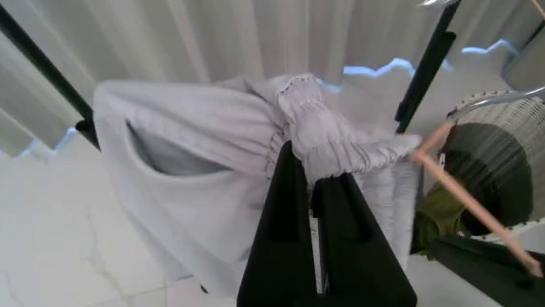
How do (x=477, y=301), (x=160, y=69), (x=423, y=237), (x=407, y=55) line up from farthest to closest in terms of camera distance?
(x=407, y=55) → (x=160, y=69) → (x=477, y=301) → (x=423, y=237)

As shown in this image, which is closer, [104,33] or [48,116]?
[104,33]

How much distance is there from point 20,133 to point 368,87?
1.619 metres

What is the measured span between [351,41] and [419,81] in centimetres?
71.4

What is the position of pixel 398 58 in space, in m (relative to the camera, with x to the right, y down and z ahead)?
(0.649, -0.487, 1.547)

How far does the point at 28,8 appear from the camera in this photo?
94.8 cm

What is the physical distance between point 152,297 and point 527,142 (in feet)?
4.435

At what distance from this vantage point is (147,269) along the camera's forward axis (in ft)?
3.746

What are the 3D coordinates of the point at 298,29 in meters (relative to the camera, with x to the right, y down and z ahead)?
(0.107, -0.496, 1.228)

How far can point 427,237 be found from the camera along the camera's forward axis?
2.495 ft

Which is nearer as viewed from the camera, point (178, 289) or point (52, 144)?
point (178, 289)

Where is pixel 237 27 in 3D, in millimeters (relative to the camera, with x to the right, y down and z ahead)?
(-133, -492, 1203)

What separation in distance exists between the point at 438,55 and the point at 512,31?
1294mm

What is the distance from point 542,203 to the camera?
31.22 inches

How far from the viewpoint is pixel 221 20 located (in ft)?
3.819

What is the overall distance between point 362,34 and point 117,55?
1022mm

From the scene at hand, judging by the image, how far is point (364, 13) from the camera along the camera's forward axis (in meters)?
1.248

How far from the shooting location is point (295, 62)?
138.5 centimetres

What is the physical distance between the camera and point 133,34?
1.126m

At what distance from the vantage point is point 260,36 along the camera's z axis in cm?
124.5

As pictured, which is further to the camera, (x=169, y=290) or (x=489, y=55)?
(x=489, y=55)

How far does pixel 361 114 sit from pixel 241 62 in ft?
1.985

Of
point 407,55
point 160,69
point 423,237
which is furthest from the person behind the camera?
point 407,55
